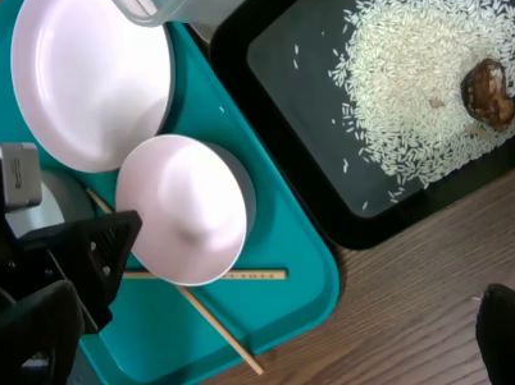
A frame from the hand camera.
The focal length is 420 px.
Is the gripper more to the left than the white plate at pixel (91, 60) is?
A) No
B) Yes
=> A
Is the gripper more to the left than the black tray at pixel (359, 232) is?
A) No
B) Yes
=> B
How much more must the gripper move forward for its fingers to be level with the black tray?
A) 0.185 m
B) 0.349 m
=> A
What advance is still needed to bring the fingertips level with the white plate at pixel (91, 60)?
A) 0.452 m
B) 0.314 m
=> B
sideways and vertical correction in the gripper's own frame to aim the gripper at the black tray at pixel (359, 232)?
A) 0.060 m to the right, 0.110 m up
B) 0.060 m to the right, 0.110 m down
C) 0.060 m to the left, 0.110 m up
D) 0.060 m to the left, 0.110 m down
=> B
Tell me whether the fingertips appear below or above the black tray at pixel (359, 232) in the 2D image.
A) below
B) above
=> A
